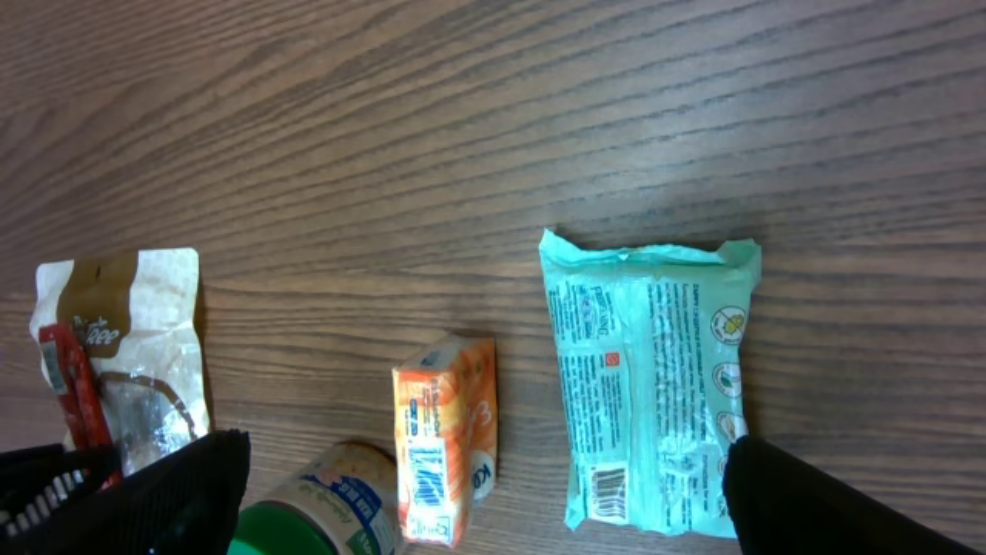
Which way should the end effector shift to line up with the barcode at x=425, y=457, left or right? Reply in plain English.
With the gripper as reference, the barcode at x=425, y=457 sits to the left.
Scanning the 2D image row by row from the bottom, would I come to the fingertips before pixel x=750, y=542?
No.
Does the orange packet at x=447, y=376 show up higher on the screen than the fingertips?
Yes.
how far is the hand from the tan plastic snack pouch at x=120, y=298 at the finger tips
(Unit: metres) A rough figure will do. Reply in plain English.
The Euclidean distance from the gripper fingertips to the tan plastic snack pouch at x=120, y=298 is 0.30 metres.
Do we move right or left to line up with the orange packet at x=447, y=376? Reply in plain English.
To bring the tool in line with the orange packet at x=447, y=376, nudge it left.
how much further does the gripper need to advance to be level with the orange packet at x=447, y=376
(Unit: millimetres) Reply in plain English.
Looking down the gripper's axis, the fingertips are behind the orange packet at x=447, y=376 by 82 millimetres.
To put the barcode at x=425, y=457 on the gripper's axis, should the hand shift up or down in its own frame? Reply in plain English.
For pointing at the barcode at x=425, y=457, the required vertical shift in the end effector's frame is down.
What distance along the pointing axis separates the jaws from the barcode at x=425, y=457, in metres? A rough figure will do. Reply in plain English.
The forward offset of the barcode at x=425, y=457 from the gripper's fingertips along the approach axis is 0.07 metres.
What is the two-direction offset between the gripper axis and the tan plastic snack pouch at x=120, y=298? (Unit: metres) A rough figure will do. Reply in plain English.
In the gripper's own frame, pointing the fingers straight at the tan plastic snack pouch at x=120, y=298 calls for a shift of 0.22 metres to the left and 0.06 metres down.
